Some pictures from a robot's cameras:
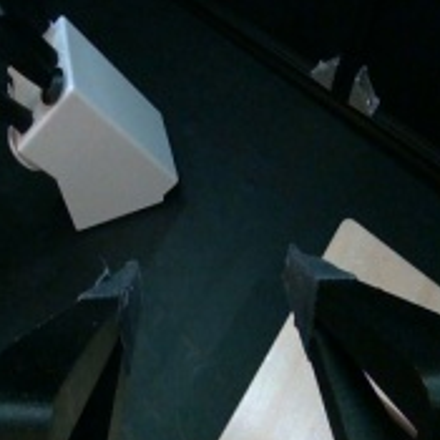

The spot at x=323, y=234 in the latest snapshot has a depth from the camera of 13.8 inches.
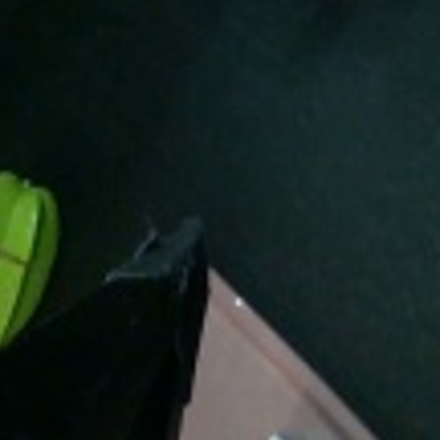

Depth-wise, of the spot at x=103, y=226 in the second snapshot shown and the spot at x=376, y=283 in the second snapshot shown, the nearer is the spot at x=376, y=283 in the second snapshot shown.
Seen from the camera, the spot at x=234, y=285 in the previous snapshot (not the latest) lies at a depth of 12.9 inches.
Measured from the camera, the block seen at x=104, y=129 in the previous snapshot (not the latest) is 11.1 inches away.
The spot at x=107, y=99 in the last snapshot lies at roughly 13.9 inches from the camera.
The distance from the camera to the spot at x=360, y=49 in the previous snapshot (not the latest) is 14.5 inches.
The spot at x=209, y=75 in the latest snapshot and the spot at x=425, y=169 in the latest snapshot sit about 4.6 inches from each other.
